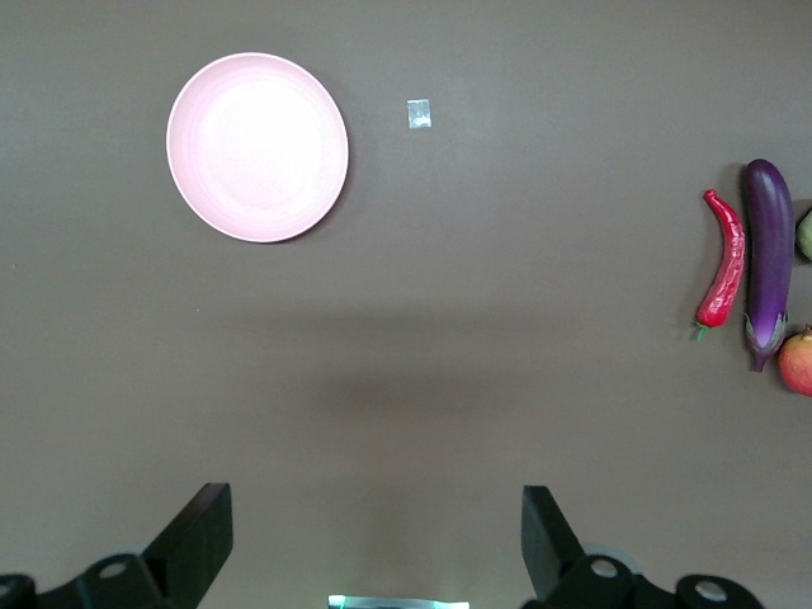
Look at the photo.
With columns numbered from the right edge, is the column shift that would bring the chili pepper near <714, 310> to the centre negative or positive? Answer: positive
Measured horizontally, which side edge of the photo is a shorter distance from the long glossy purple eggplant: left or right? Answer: right
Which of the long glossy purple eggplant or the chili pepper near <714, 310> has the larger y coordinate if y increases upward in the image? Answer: the long glossy purple eggplant
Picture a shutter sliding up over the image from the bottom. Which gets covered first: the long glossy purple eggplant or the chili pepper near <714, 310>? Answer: the chili pepper
